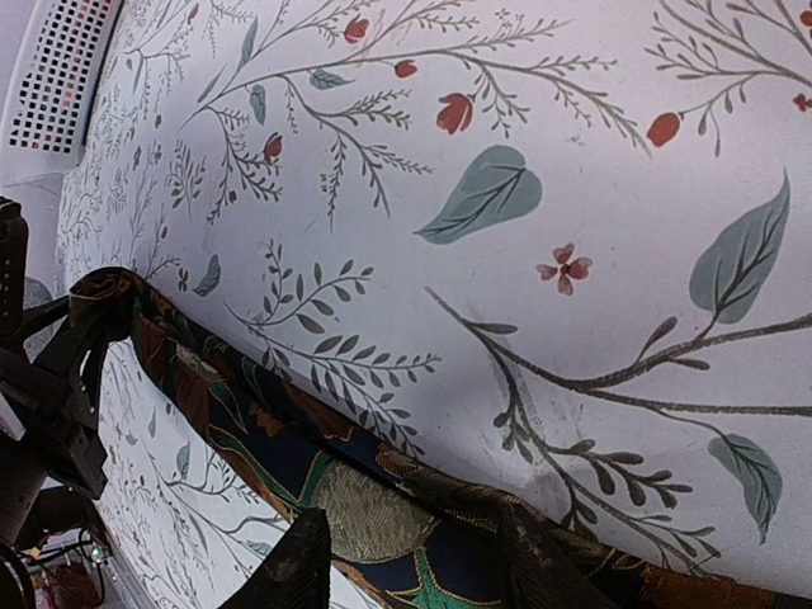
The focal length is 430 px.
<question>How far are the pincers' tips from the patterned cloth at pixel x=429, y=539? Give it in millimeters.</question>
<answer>12 mm</answer>
